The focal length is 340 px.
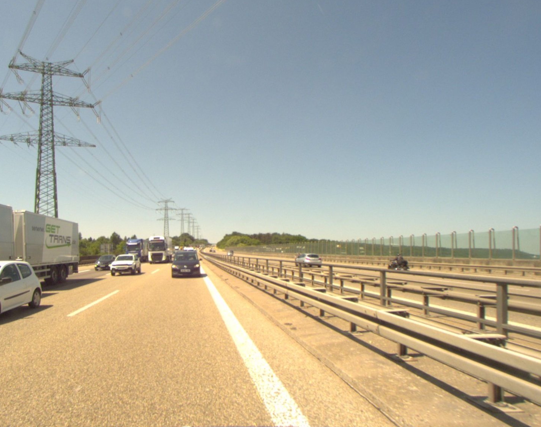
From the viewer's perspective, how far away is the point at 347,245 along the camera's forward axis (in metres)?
57.9

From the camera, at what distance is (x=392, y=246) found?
4626cm

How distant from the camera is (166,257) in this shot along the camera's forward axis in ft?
149

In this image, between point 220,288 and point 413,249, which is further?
point 413,249

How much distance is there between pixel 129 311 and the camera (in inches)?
346

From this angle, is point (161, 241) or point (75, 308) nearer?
point (75, 308)

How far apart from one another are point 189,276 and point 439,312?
15.1 m

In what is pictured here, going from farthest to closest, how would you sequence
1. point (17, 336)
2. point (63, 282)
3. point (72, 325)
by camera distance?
point (63, 282), point (72, 325), point (17, 336)

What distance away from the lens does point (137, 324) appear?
24.0ft

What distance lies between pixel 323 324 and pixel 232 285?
8.64 meters

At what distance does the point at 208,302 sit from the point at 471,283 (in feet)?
53.5

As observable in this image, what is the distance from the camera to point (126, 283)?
1734 centimetres

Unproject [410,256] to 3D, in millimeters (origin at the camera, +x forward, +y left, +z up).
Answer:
(42778, -14531, -4964)

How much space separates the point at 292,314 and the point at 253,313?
1.09m

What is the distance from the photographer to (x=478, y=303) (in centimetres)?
721

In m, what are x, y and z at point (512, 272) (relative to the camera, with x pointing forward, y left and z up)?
(30.64, -17.22, -4.71)

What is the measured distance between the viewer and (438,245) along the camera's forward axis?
3852 cm

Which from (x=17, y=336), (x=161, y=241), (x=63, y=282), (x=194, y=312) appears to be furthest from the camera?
(x=161, y=241)

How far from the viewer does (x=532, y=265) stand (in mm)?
29272

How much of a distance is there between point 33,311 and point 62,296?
162 inches

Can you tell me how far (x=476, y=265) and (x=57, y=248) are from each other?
3310 centimetres

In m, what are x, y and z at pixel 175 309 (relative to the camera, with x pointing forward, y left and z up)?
(9.40, 2.80, -2.75)
